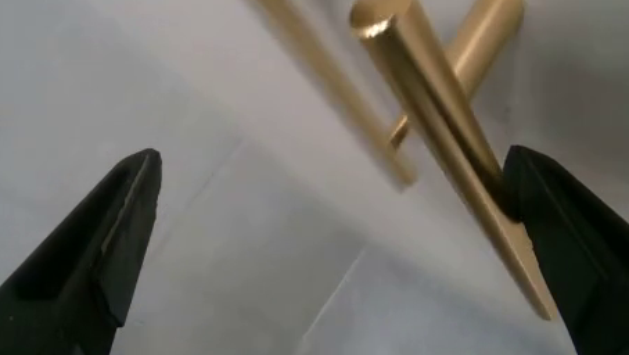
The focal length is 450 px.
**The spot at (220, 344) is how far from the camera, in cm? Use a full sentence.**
Relative to the camera, the spot at (220, 344) sits at a depth of 73.2cm.

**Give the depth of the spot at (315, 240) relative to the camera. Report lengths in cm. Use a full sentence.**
The z-distance from the camera to the spot at (315, 240) is 76.5cm.

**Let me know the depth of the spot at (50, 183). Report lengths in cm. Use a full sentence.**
The distance between the lens and the spot at (50, 183) is 48.3cm.

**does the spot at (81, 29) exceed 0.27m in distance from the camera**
Yes.

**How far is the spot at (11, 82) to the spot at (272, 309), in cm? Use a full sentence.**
As the crow flies, the spot at (11, 82) to the spot at (272, 309) is 51.9cm.

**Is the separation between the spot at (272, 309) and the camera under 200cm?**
Yes.

